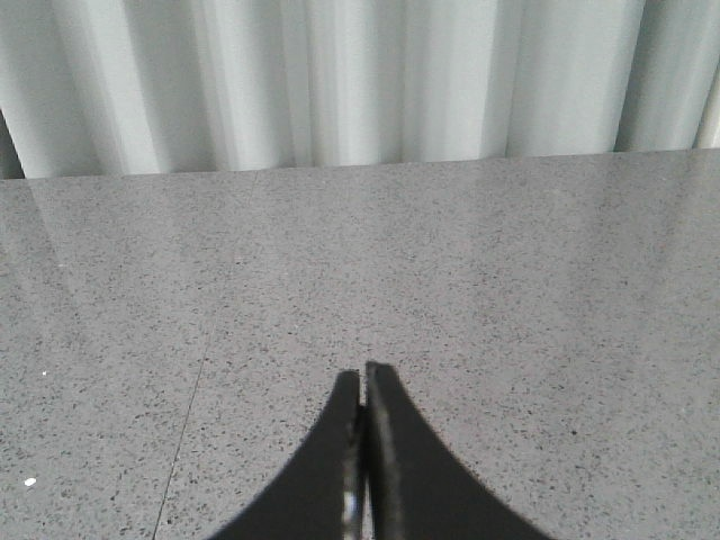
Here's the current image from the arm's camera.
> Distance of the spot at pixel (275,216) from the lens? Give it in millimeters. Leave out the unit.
576
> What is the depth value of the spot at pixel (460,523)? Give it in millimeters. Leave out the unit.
63
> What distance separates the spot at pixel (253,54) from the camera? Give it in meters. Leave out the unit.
0.61
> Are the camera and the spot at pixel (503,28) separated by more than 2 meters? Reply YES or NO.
NO.
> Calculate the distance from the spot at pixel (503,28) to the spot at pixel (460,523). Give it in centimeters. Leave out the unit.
64
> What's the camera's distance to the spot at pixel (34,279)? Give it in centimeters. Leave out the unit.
49
